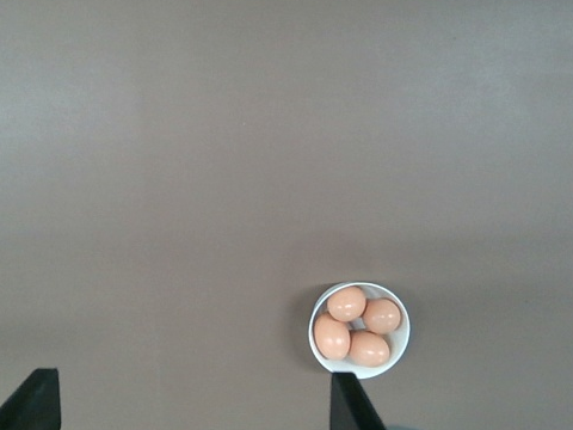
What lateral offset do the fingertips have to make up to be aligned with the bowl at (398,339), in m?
0.214m right to line up with the bowl at (398,339).
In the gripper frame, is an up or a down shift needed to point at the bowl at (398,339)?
To aim directly at the bowl at (398,339), the end effector must shift, in its own frame, down.
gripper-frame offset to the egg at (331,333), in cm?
Using the gripper's own axes, the move from the fingertips to the egg at (331,333) is 13.3cm right, 12.4cm down and 36.2cm forward.
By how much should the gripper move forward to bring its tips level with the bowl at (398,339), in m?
0.368m along the approach axis.
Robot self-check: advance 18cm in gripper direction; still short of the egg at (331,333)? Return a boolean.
True
